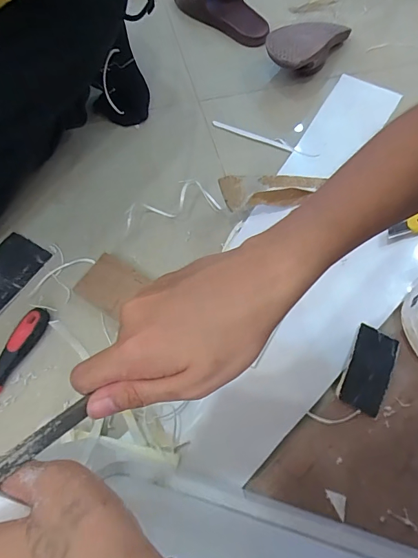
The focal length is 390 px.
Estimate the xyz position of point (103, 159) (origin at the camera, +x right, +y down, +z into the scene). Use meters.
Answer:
(-0.171, -0.196, 0.616)

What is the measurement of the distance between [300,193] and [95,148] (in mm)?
341

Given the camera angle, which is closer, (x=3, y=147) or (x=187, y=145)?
(x=3, y=147)

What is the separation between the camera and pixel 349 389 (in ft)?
1.490

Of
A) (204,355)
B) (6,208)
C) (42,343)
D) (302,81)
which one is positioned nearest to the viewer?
(204,355)

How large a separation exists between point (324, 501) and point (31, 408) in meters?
0.337

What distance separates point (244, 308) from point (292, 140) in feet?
1.894

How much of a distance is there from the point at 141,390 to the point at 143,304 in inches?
1.84

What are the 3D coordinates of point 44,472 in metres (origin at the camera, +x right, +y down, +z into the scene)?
(-0.076, 0.089, 0.190)

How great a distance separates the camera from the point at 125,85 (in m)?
0.573

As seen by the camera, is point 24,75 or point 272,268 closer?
point 272,268

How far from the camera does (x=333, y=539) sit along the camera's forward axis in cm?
36.7

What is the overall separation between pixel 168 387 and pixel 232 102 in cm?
60.7

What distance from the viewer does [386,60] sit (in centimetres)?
73.2

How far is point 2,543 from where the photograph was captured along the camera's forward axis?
0.560ft

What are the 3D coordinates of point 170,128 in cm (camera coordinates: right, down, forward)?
(-6.6, -25.6, 63.8)

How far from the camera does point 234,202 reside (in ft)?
1.772

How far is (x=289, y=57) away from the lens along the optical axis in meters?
0.607

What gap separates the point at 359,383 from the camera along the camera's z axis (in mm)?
458

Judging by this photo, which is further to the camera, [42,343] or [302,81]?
[302,81]

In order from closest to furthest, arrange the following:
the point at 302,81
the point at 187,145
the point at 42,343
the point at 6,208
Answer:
the point at 42,343 < the point at 6,208 < the point at 187,145 < the point at 302,81

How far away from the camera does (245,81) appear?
2.499ft

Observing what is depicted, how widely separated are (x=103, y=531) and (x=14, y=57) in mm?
443
